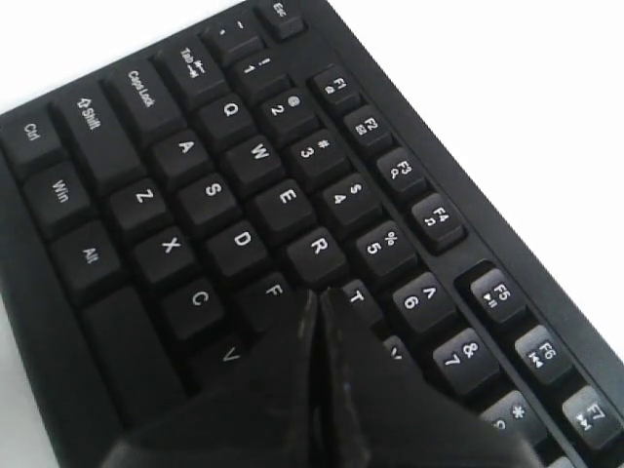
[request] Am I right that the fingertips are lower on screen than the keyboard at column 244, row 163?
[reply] Yes.
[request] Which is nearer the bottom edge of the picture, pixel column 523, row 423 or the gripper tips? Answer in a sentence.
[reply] Pixel column 523, row 423 is nearer the bottom of the picture than the gripper tips.
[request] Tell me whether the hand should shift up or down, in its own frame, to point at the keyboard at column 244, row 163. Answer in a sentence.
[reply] For pointing at the keyboard at column 244, row 163, the required vertical shift in the gripper's own frame is up.
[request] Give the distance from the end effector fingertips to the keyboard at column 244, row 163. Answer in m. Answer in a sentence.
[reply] From the end effector fingertips to the keyboard at column 244, row 163 it is 0.064 metres.
